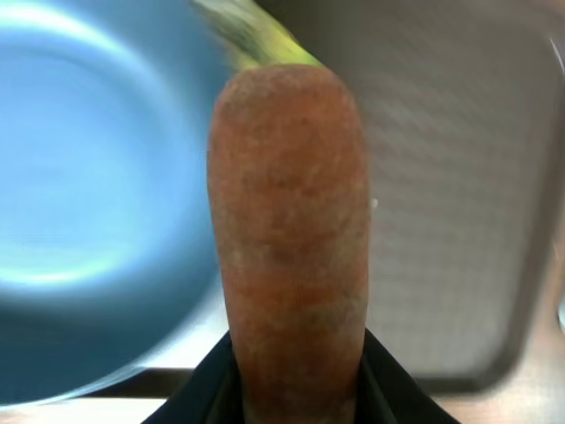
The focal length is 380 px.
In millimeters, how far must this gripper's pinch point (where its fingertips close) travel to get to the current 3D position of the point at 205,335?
163

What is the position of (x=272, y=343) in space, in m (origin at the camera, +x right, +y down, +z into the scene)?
(-0.002, 0.024, 0.069)

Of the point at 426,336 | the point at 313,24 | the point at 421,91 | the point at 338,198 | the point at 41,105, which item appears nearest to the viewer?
the point at 338,198

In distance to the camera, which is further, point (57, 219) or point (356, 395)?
point (57, 219)

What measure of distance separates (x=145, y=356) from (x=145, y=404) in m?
0.07

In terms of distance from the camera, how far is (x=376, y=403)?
6.4 centimetres

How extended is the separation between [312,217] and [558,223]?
0.34m

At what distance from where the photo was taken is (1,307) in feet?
0.66

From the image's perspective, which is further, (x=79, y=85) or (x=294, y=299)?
(x=79, y=85)

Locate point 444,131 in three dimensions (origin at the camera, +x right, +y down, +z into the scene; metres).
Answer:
(0.116, -0.058, 0.271)

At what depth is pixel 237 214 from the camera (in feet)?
0.21

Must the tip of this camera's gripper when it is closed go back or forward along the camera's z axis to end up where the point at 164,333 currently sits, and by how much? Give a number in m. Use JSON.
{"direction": "forward", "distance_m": 0.098}

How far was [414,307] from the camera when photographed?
0.28 m

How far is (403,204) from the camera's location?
10.60 inches

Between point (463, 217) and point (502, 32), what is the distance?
0.452 ft

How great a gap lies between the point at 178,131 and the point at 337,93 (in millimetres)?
176

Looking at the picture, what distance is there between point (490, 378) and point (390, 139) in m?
0.21

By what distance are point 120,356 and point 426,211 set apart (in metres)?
0.22

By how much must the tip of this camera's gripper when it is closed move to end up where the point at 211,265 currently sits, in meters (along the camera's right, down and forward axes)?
(-0.039, -0.005, 0.109)

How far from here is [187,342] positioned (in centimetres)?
24.1

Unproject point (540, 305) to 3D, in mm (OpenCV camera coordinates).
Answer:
(220, 80, 317)

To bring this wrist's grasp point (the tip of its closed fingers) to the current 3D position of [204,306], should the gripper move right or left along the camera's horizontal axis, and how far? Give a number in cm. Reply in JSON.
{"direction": "left", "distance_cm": 4.1}

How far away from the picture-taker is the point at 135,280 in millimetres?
218

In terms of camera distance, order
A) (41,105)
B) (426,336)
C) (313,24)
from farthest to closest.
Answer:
(426,336)
(313,24)
(41,105)

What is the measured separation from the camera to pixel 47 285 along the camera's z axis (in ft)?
0.70

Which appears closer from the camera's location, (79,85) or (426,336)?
(79,85)

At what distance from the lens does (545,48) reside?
28.5cm
